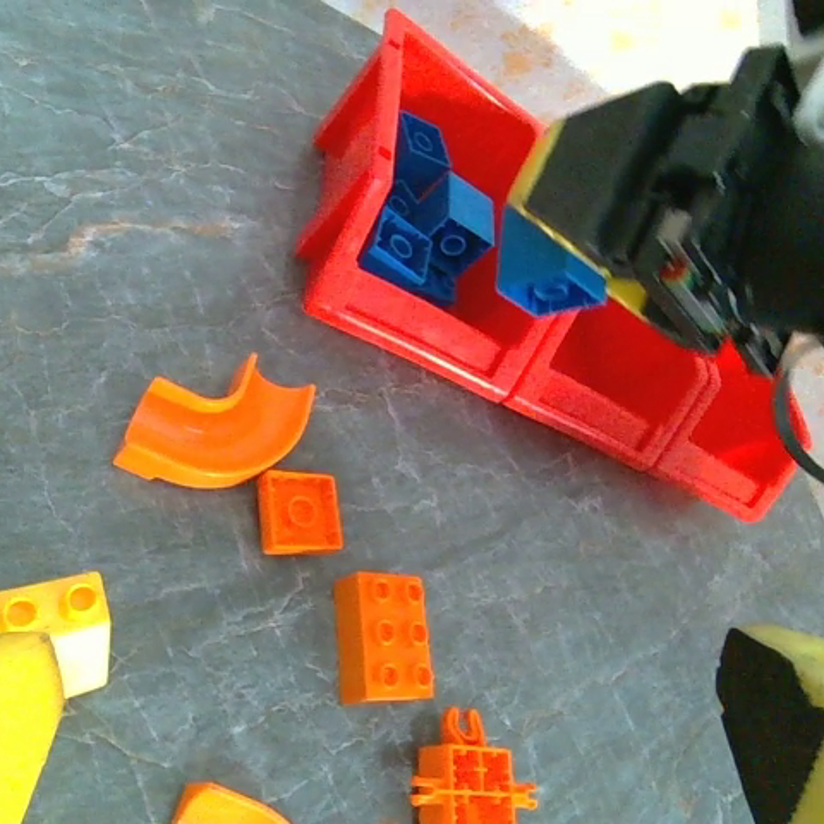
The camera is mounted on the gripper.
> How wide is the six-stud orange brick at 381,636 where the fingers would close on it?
1.4 inches.
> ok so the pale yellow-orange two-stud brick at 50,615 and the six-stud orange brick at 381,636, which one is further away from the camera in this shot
The six-stud orange brick.
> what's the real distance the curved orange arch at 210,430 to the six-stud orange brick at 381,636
4.1 inches.
